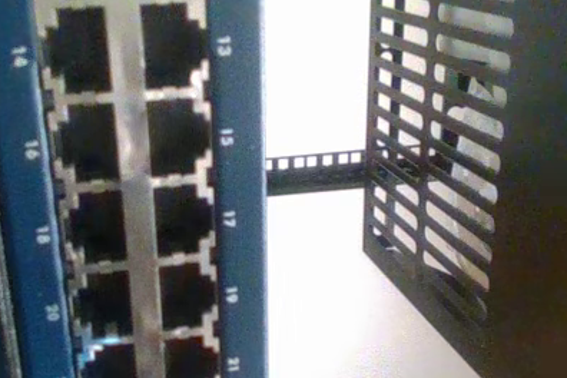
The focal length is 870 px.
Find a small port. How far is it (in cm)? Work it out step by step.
Position in the image: (188, 292)
Opposite edges: (186, 264), (190, 325)
Size in pixels = √((190 − 186)² + (325 − 264)²) = 61 px
Real size ≈ 1.1 cm
Distance from the camera = focal length × real size ÷ size in pixels = 870 × 1.1 ÷ 61 = 15.7 cm
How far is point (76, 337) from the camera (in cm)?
15.1
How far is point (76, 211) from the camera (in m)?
0.144
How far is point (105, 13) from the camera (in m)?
0.130
